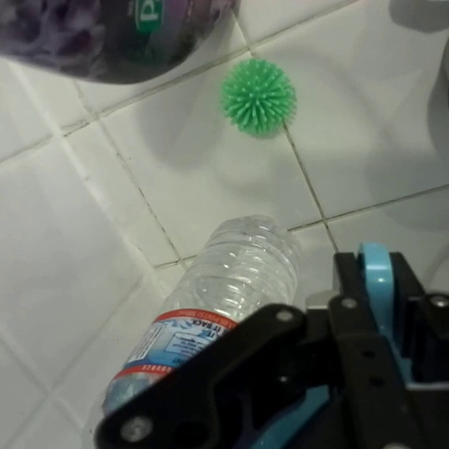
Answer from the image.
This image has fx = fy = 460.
### In camera-relative terms, what left/right, up/down and forward/back movement carries the green spiky ball located at (258, 96) to the position of the blue cup located at (377, 281)?
(a) 4.4 cm to the right, 8.4 cm down, 8.2 cm back (b) 4.4 cm to the left, 8.4 cm up, 8.2 cm back (c) 4.4 cm to the right, 8.4 cm up, 8.2 cm back (d) 4.4 cm to the left, 8.4 cm down, 8.2 cm back
(a)

### Does the green spiky ball have a width above 2 cm?
(a) No (b) Yes
(b)

